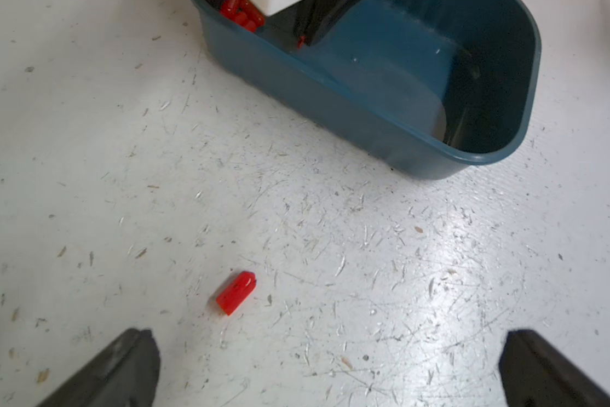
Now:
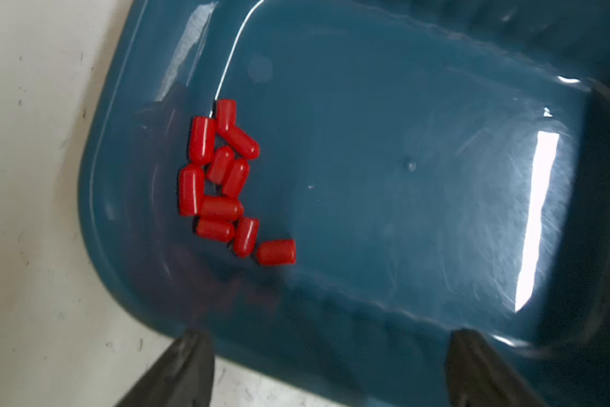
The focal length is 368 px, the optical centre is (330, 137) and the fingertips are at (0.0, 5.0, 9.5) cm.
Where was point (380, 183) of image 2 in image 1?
[337, 62]
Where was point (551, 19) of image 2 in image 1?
out of view
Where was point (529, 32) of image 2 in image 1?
[423, 8]
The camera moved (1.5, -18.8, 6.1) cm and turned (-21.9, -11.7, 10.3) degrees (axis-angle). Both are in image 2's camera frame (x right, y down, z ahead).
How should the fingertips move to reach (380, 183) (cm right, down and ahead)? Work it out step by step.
Match in image 1: (337, 62)
Lens distortion: small
Without the rotation = (337, 62) rotated by (21.9, 11.7, -10.3) degrees = (391, -117)
Disparity in y = -117 - 183 = -300 px
Pixels from centre = -117 - 137 = -254 px
Depth = (focal length * move down - pixels from centre * move ahead) / disparity = (368 * (-18.8) - (-254) * 6.1) / (-300) = (-6918.4 - (-1549.4)) / (-300) = -5369 / (-300) = 17.9 cm
Right of the camera = (x - centre x) * depth / focal length = (380 - 330) * 17.9 / 368 = 2.4 cm
Down from the camera = (y - centre y) * depth / focal length = (183 - 137) * 17.9 / 368 = 2.2 cm
Offset = (right, down, depth) - fingertips = (2.4, 2.2, 17.9) - (0.0, 5.0, 9.5) = (2.4, -2.8, 8.4) cm
Is that point where the fingertips would close? no
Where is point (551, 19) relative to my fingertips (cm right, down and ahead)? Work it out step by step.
Match in image 1: out of view, so can't triangulate
Depth by eye ≈ 16.2 cm
Right of the camera ≈ 9.7 cm
Down from the camera ≈ -4.9 cm
Offset = (right, down, depth) - fingertips = (9.7, -4.9, 16.2) - (0.0, 5.0, 9.5) = (9.7, -9.9, 6.7) cm
Is that point where the fingertips would close? no
